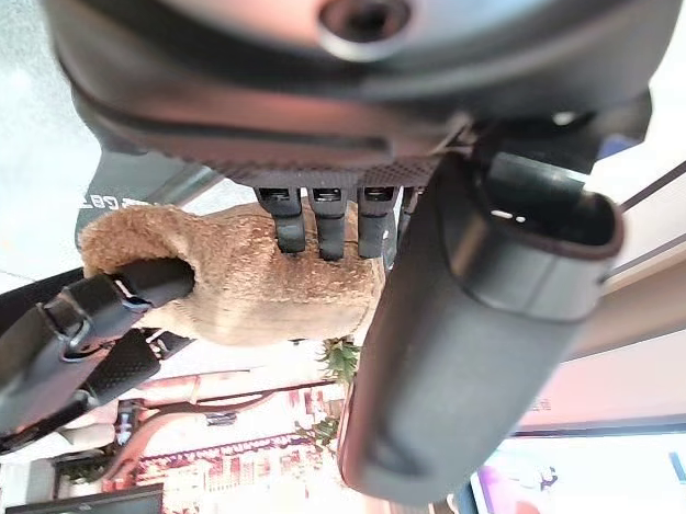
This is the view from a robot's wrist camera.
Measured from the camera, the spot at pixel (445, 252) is 6.6 cm away.
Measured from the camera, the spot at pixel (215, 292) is 17.0 cm away.
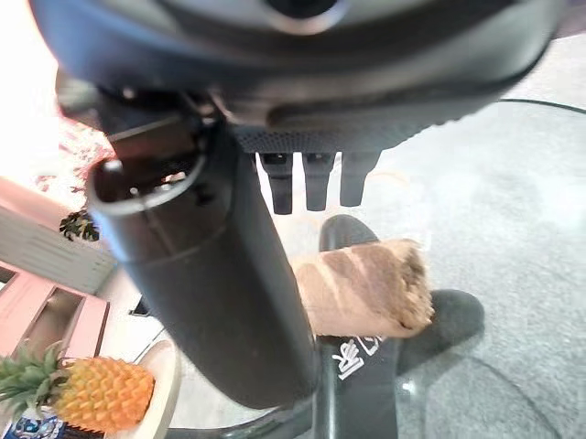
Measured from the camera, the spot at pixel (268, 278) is 7.9 cm away.
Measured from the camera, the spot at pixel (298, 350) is 9.2 cm away.
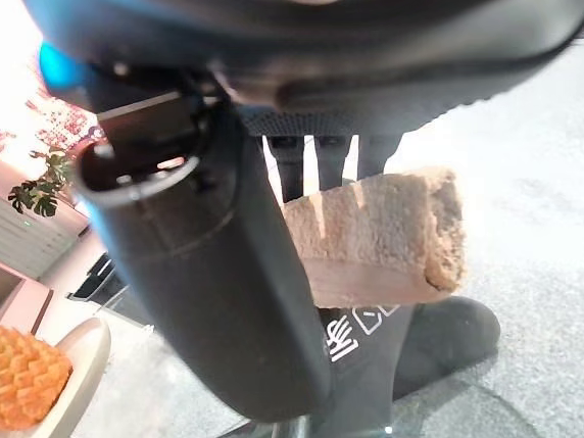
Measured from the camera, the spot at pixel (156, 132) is 6.2 cm away.
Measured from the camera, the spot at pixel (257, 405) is 9.1 cm away.
